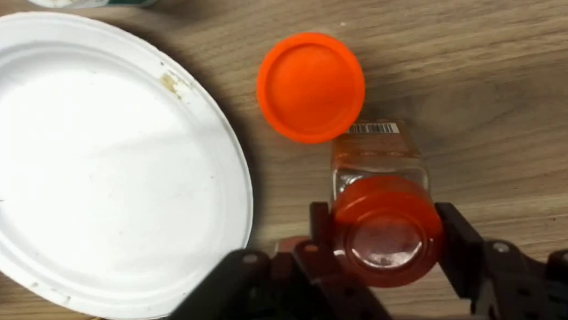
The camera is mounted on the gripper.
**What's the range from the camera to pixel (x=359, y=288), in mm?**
~96 mm

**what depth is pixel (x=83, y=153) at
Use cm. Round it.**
~28 cm

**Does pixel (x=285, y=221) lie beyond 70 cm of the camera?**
nope

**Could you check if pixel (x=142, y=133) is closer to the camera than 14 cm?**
nope

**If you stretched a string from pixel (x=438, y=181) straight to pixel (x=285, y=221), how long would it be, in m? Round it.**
~0.11 m

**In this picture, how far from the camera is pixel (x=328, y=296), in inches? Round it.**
~4 in

